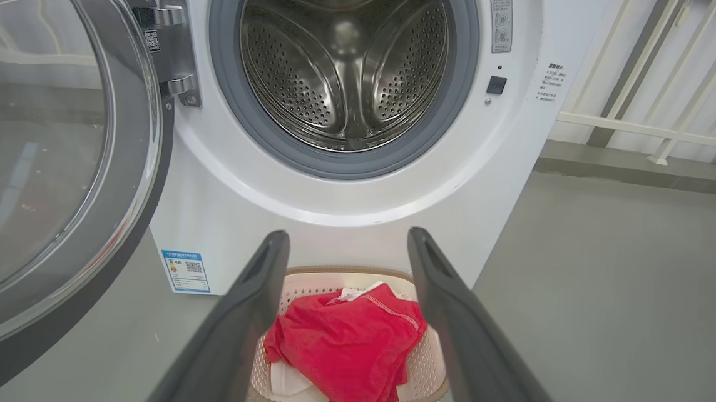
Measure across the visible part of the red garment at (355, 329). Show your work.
Actual size ≈ 16.5 cm
Opposite edges: (319, 388), (384, 284)
Apparent size = √((384 - 319)² + (388 - 284)²) = 123 px
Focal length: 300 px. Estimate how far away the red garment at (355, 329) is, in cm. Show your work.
Distance = focal length · actual size / apparent size = 300 · 16.5 / 123 = 40.2 cm
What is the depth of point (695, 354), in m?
0.572
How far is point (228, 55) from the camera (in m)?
0.352
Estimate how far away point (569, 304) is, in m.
0.657
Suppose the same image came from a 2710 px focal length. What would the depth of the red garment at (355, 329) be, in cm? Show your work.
Distance = focal length · actual size / apparent size = 2710 · 16.5 / 123 = 363.5 cm
